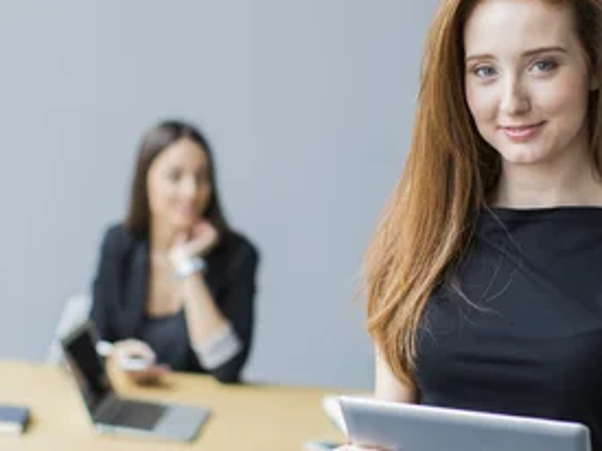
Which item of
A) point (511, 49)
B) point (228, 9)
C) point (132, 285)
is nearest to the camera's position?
point (511, 49)

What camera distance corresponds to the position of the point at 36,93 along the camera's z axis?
4461 millimetres

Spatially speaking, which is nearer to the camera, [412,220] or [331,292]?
[412,220]

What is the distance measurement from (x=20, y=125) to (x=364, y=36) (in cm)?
115

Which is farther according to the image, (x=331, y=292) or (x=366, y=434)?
(x=331, y=292)

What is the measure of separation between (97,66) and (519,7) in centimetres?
313

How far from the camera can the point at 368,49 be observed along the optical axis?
14.6 ft

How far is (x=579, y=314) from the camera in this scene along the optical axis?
57.4 inches

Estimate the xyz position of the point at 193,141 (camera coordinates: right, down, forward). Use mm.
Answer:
(-257, -202, 3305)

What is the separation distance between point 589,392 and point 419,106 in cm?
37

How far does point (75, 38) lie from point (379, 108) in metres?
1.01

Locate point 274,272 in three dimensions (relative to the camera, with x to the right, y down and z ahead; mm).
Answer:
(-87, 155, 4545)

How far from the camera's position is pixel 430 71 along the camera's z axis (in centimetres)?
154

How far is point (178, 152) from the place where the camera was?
10.8ft

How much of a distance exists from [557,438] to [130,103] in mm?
3286

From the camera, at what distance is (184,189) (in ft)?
10.8

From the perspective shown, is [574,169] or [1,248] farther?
[1,248]

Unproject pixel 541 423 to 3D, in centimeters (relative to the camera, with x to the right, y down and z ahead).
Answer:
(23, 19, 133)

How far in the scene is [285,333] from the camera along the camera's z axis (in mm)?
4578

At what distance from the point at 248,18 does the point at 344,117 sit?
443 millimetres

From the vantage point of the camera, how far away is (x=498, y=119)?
1.49 meters

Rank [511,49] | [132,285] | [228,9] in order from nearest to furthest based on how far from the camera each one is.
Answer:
[511,49], [132,285], [228,9]

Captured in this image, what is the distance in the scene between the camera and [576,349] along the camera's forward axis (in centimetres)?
144
